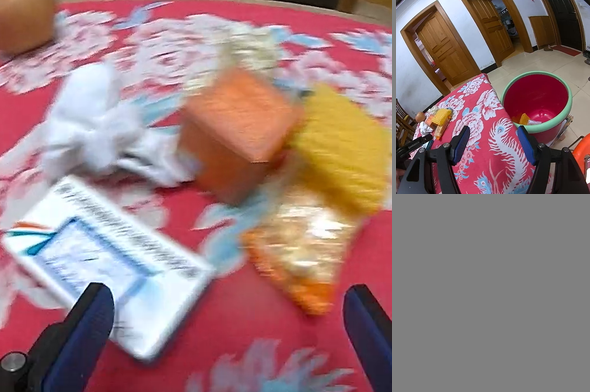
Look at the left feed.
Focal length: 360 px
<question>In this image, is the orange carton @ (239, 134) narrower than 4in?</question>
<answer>yes</answer>
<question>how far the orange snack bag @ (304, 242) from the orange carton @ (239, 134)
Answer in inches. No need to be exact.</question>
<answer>2in</answer>
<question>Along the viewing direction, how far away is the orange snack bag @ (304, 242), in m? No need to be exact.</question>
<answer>0.16m</answer>
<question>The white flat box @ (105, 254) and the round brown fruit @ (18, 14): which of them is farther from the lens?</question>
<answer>the round brown fruit</answer>
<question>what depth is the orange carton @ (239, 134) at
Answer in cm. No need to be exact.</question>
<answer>16cm</answer>
